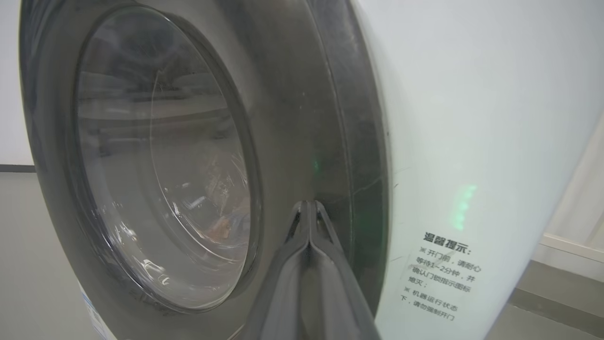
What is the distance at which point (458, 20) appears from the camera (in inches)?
2.91

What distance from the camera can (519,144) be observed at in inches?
2.87

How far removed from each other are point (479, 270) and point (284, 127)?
94 mm

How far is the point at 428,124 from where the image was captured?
0.274 feet

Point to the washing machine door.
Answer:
(292, 94)

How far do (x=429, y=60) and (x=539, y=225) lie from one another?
6.8 centimetres

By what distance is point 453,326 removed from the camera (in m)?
0.091

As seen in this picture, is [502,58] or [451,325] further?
[451,325]

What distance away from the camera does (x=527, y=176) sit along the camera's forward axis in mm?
74

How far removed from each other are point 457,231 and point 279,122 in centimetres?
8.2

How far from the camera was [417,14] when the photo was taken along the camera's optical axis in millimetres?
78

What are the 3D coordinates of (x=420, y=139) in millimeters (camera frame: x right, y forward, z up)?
(44, 86, 11)

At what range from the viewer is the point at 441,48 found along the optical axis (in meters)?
0.077

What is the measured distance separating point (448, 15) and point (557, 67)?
0.120ft

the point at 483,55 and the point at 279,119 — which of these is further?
the point at 279,119

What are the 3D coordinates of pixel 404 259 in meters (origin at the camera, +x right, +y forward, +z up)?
(0.042, 0.095, -0.037)

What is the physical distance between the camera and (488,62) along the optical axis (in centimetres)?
7.3
